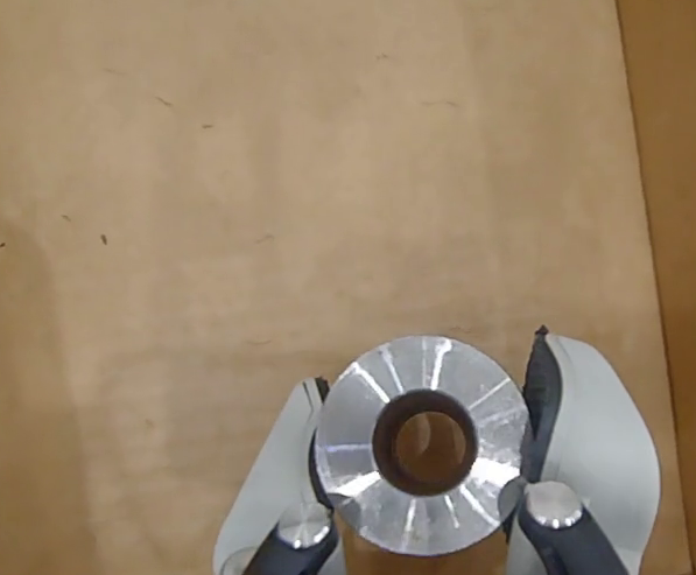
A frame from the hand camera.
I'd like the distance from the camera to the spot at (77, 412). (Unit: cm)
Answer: 16.4
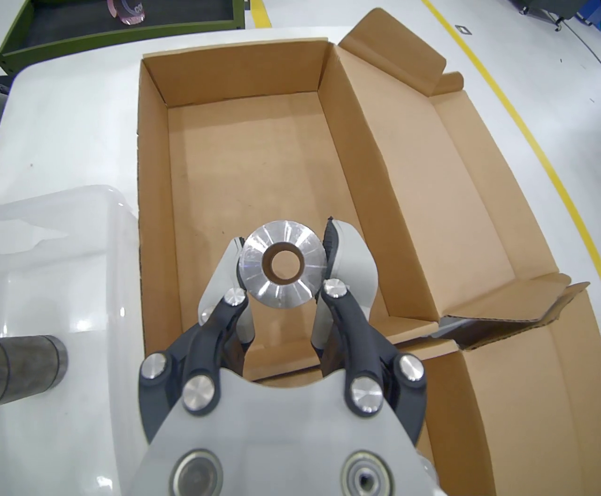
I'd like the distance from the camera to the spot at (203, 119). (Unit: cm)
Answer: 28.1
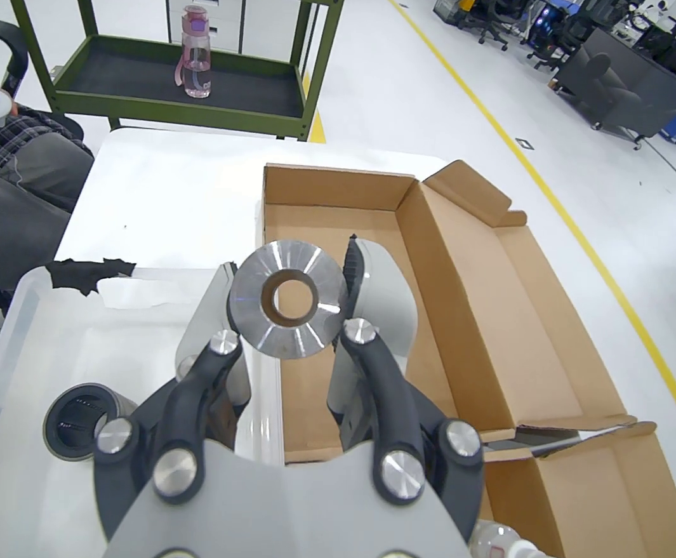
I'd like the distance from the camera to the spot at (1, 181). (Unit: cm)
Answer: 36.7
